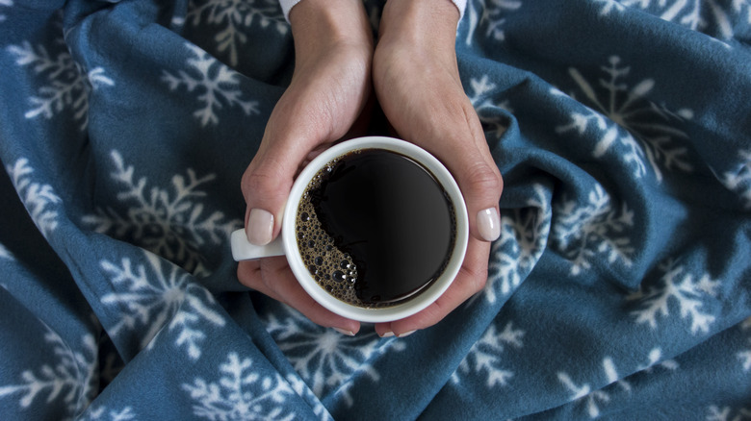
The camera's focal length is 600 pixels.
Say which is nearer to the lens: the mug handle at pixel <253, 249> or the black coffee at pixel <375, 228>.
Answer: The mug handle is nearer the lens.
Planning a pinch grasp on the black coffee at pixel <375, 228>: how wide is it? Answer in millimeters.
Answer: Just about 80 mm.
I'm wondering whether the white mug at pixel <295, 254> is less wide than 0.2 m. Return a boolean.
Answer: true
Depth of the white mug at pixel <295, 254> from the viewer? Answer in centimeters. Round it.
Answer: That's 28 cm.
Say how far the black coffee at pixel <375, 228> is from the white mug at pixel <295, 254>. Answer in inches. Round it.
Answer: 2 in or so.
